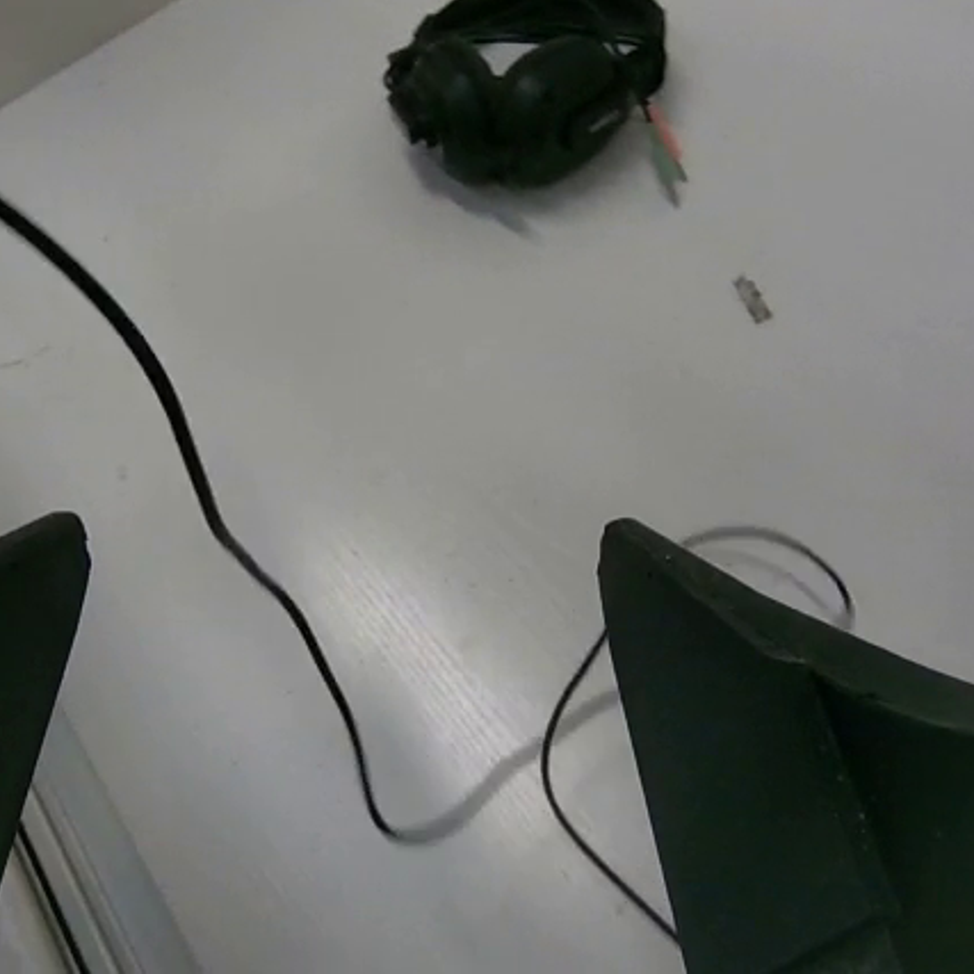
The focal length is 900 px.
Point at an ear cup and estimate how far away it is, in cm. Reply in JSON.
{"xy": [564, 101], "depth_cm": 47.4}
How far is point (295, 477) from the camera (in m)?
0.45
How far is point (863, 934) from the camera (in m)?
0.07
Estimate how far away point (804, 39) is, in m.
0.55
